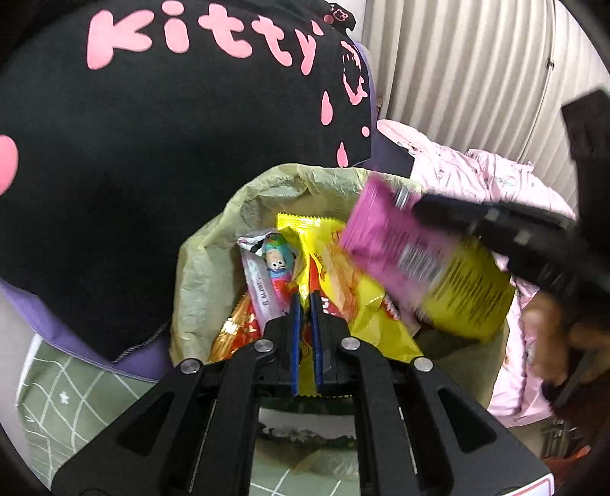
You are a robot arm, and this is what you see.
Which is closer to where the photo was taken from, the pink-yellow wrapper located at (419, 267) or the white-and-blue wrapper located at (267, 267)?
The pink-yellow wrapper.

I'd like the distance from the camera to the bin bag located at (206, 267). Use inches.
4.9 inches.

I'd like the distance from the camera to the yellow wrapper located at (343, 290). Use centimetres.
13.3 centimetres.

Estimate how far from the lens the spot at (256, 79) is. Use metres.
0.170 metres.

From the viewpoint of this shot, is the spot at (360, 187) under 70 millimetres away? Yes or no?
No.

